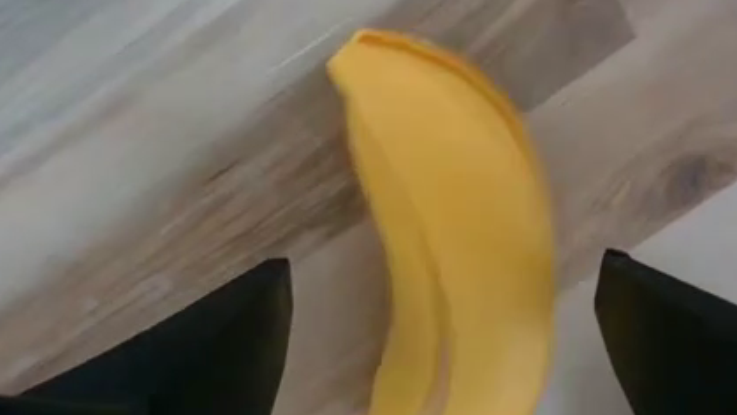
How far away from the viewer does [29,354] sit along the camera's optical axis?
132 mm

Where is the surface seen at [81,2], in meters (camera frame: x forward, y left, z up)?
(0.112, 0.057, 0.041)

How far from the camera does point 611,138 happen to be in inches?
5.00

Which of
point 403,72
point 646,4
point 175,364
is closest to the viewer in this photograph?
point 175,364

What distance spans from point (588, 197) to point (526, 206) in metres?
0.033

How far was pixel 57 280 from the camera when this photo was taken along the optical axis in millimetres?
128

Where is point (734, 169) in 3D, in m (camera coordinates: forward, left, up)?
(0.131, -0.087, 0.009)

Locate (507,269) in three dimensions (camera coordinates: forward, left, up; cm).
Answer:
(10.6, -2.6, -1.2)

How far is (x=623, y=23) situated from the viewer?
0.394ft

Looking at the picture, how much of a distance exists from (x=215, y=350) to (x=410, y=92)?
0.173 feet

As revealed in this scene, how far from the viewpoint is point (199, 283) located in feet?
0.427

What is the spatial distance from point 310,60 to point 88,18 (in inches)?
1.75

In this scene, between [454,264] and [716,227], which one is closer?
[454,264]

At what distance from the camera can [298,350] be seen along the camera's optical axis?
0.448 ft

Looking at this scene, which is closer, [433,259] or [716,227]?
[433,259]

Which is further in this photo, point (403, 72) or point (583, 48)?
point (583, 48)

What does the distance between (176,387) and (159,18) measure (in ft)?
0.260

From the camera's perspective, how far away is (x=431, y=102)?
3.89 inches

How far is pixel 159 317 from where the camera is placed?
13.2cm

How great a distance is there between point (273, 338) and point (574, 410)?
0.297 feet

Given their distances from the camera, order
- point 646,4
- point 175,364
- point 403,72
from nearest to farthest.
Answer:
point 175,364, point 403,72, point 646,4

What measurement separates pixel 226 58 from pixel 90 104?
0.097ft

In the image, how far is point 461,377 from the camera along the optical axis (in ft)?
0.360
